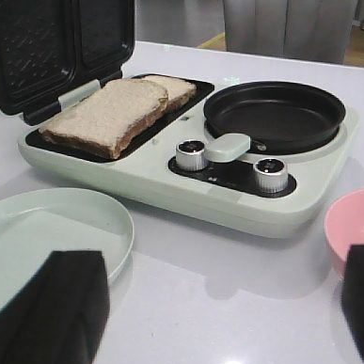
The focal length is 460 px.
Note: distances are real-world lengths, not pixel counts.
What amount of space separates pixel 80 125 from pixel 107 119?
3.0cm

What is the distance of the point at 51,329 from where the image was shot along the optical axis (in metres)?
0.078

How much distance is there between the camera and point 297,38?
67.89 inches

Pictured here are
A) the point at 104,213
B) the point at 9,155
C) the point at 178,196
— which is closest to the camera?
the point at 178,196

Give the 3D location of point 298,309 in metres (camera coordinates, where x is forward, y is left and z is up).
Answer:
(0.383, -0.096, -0.105)

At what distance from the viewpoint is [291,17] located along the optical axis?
67.22 inches

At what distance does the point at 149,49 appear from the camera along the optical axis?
1004 millimetres

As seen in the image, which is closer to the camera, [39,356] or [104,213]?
[39,356]

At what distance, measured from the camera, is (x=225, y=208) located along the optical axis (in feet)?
1.376

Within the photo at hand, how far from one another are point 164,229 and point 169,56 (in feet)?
1.879

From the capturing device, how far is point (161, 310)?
0.392m

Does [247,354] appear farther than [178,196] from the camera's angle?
No

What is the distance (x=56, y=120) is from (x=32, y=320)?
48.2 cm

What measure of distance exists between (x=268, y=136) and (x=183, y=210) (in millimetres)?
140

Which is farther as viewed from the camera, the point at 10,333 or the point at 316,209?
the point at 316,209

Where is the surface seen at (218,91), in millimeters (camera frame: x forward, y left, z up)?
(578, -45, 114)

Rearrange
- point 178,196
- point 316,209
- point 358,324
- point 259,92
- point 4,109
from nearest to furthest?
1. point 358,324
2. point 316,209
3. point 178,196
4. point 4,109
5. point 259,92

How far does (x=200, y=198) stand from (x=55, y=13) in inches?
12.13

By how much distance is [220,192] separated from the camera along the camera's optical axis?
42.4 centimetres

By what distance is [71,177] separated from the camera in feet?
1.696

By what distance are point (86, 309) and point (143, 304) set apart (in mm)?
321

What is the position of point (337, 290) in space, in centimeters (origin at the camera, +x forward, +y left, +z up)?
(39.7, -13.4, -9.3)

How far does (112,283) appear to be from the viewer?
0.415m
